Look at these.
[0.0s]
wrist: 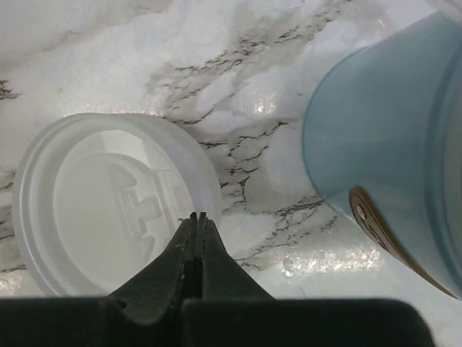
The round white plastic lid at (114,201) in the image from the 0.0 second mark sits 20.3 centimeters from the camera.
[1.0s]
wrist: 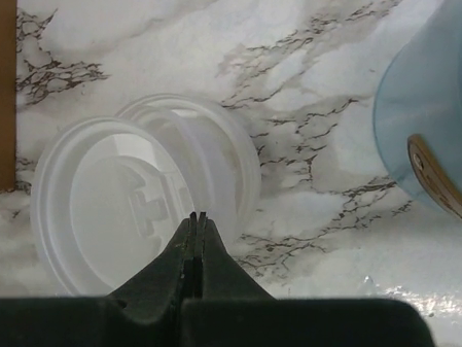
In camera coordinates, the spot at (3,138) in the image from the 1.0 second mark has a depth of 25.6 centimeters.
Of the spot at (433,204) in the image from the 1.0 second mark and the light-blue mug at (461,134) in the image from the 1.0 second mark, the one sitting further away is the spot at (433,204) in the image from the 1.0 second mark.
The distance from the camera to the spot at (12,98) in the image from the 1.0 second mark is 26.5 centimeters.
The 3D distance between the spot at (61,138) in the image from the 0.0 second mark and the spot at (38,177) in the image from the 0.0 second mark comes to 2.3 centimeters.
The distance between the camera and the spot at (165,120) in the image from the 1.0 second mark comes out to 22.1 centimeters.
